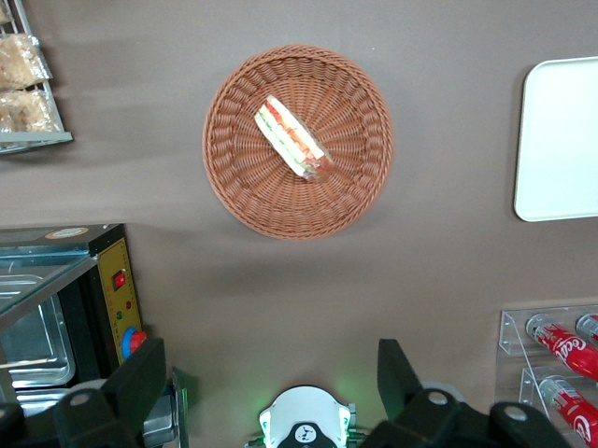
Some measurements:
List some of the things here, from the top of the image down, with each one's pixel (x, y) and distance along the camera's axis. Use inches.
packaged bread: [22, 65], 21.1 in
brown wicker basket: [343, 107], 22.7 in
packaged bread: [29, 111], 21.4 in
packaged bread: [283, 130], 20.4 in
gray metal rack: [9, 142], 18.9 in
white rectangular tray: [557, 178], 24.7 in
black toaster oven: [70, 315], 21.1 in
metal baking tray: [41, 335], 22.6 in
red soda bottle: [569, 348], 25.4 in
red soda bottle: [581, 415], 24.0 in

